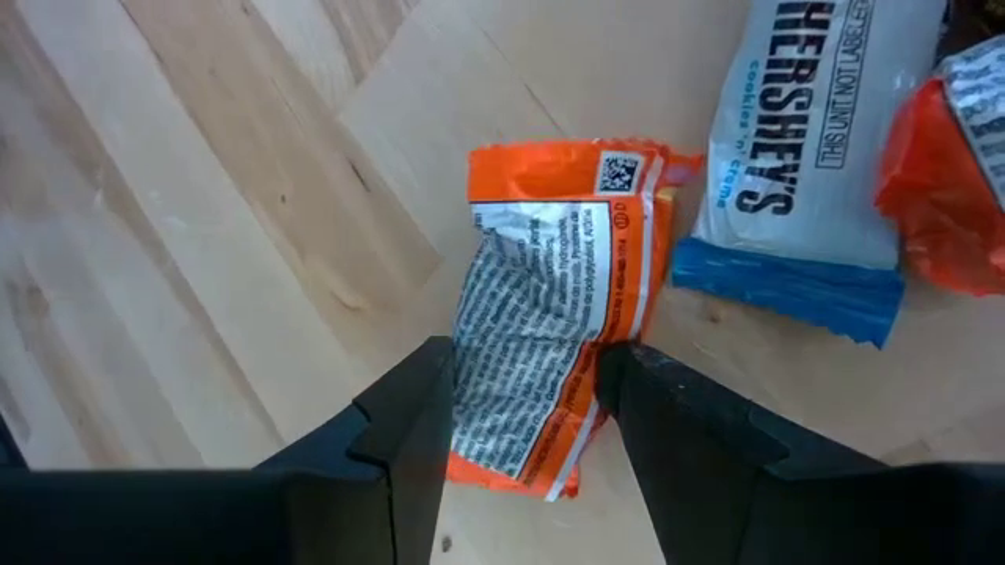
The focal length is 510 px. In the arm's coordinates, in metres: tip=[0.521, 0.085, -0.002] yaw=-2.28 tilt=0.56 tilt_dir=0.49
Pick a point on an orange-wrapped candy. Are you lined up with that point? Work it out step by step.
Orange-wrapped candy: at (540, 298)
Spot straight below the gripper: (547, 365)
Offset right in the picture ~ 0.006 m
Offset up in the picture ~ 0.018 m
Picture right, in the arm's axes = (cos(yaw), sin(yaw)) = (cos(-2.28), sin(-2.28)) = (-0.651, -0.759)
Picture up, in the arm's axes = (-sin(yaw), cos(yaw)) = (0.759, -0.651)
Move = offset right * picture right + offset up * picture up = 0.006 * (-0.651, -0.759) + 0.018 * (0.759, -0.651) = (0.010, -0.016) m
New position = tip + move = (0.521, 0.085) + (0.010, -0.016) = (0.531, 0.069) m
Length of the move = sqrt(0.010**2 + (-0.016)**2) = 0.019 m
Lined up (within 0.02 m)? 0.019 < 0.02, so yes
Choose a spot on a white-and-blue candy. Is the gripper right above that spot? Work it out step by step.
White-and-blue candy: at (793, 149)
Spot straight below the gripper: (547, 365)
Offset right in the picture ~ 0.043 m
Offset up in the picture ~ 0.042 m
Picture right, in the arm's axes = (cos(yaw), sin(yaw)) = (cos(-2.28), sin(-2.28)) = (-0.651, -0.759)
Picture up, in the arm's axes = (-sin(yaw), cos(yaw)) = (0.759, -0.651)
Move = offset right * picture right + offset up * picture up = 0.043 * (-0.651, -0.759) + 0.042 * (0.759, -0.651) = (0.004, -0.060) m
New position = tip + move = (0.521, 0.085) + (0.004, -0.060) = (0.525, 0.025) m
Length of the move = sqrt(0.004**2 + (-0.060)**2) = 0.060 m
Lined up (within 0.02 m)? 0.060 >= 0.02, so no
